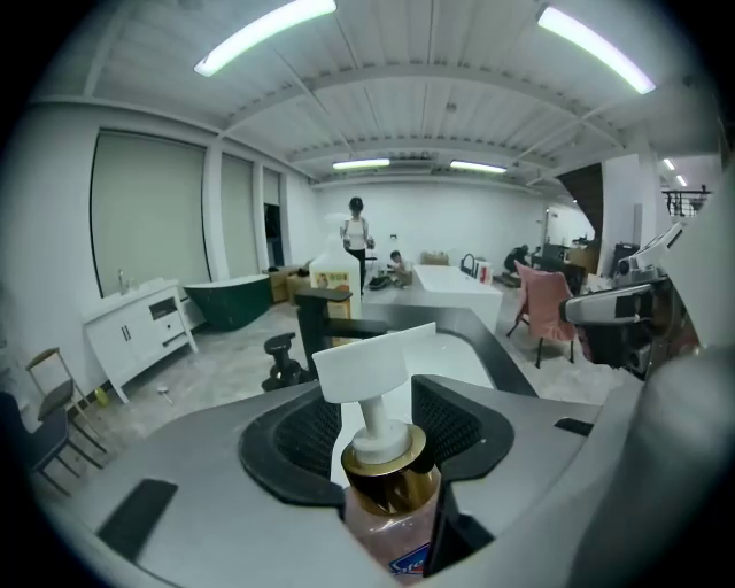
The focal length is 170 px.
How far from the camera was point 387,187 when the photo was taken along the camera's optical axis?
13.769 feet

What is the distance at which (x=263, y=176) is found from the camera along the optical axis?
2.797 m

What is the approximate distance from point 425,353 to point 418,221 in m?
4.586

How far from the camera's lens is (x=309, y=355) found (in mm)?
301

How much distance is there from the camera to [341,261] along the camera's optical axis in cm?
32.9

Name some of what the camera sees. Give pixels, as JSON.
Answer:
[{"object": "bottle", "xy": [391, 487]}]

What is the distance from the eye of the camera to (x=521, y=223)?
12.565 feet

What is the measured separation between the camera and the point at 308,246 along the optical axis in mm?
4370

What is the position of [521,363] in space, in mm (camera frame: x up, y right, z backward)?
(-666, 1413, -1299)

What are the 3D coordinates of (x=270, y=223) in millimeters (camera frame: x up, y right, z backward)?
(1540, -2249, -3325)

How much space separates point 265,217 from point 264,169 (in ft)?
3.363

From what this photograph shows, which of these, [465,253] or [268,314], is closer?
[268,314]

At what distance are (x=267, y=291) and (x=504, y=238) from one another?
572.6cm

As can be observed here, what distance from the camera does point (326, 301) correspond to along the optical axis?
0.258m

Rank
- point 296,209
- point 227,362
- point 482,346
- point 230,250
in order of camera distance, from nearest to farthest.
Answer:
point 482,346 < point 227,362 < point 230,250 < point 296,209

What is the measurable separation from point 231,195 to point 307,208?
2.204 metres

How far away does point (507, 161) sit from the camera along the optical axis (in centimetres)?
264.3

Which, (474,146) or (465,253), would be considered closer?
(474,146)
